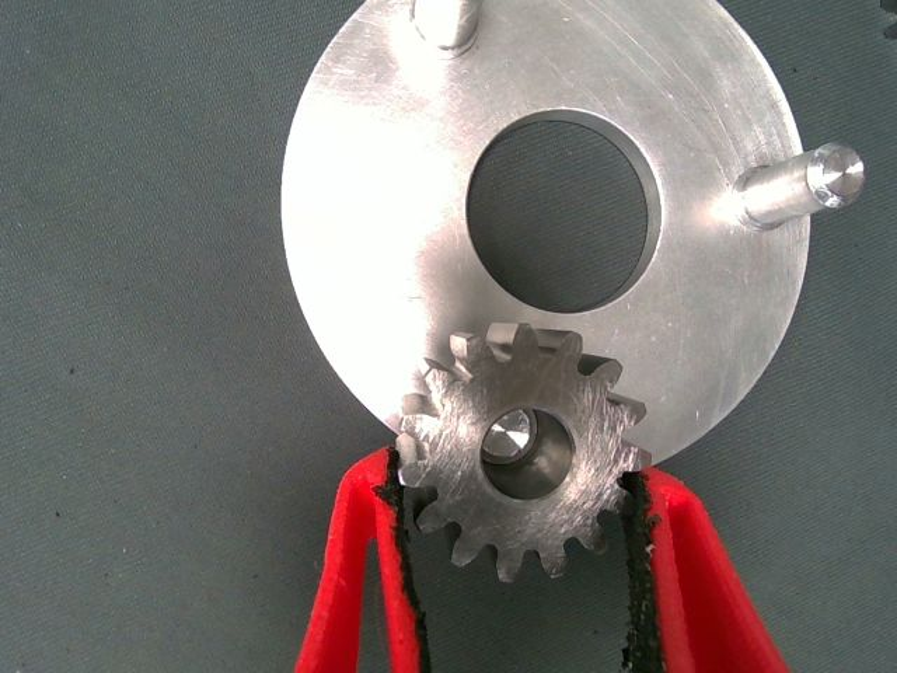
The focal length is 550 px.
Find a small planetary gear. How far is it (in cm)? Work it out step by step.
Location: (519, 477)
Endpoints: (453, 559), (581, 337)
Span in the image = sqrt((581 - 453)**2 + (559 - 337)**2) = 256 px
Actual span ~ 4.2 cm
Distance from the camera = focal length * actual span / span in the image = 550 * 4.2 / 256 = 9.0 cm
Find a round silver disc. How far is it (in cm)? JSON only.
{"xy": [397, 122], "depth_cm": 12.7}
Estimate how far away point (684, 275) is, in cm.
13.9
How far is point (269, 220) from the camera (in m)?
0.128
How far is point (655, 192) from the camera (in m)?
0.139
